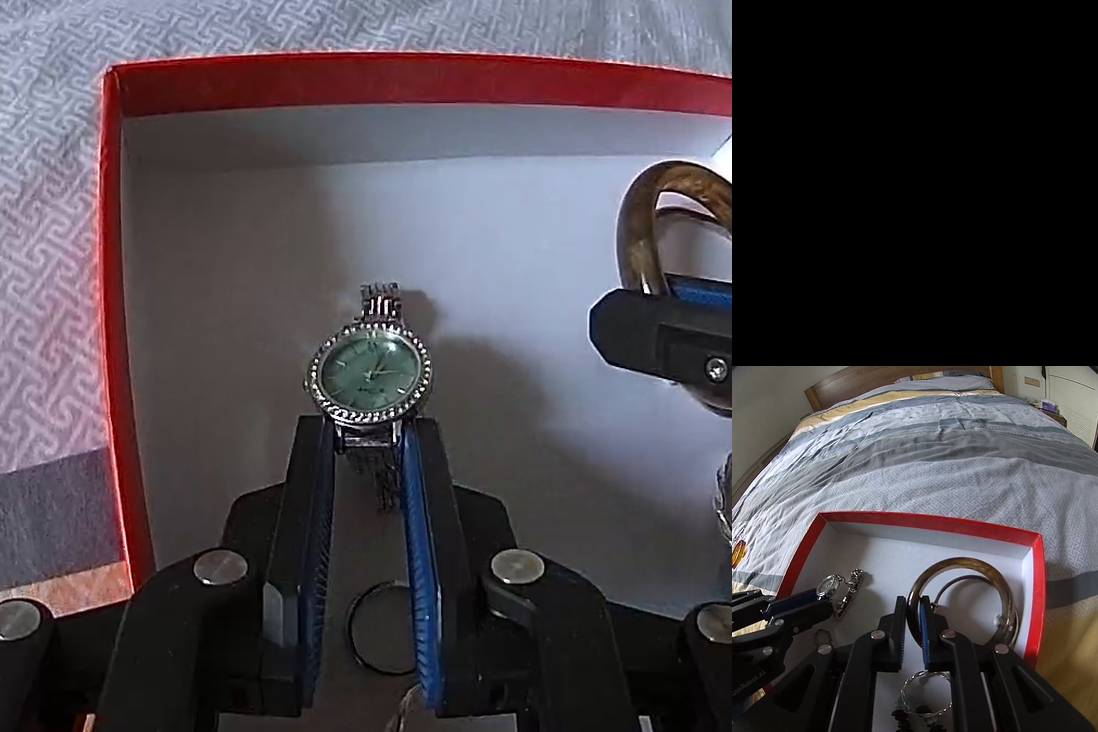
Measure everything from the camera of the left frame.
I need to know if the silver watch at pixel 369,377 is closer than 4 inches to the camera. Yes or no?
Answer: no
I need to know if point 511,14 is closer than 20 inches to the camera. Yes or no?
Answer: yes
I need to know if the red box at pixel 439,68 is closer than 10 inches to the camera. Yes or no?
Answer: yes
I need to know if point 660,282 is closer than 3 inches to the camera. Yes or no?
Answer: no
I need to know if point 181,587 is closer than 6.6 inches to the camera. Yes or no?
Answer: yes
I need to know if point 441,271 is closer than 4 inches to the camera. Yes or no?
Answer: no
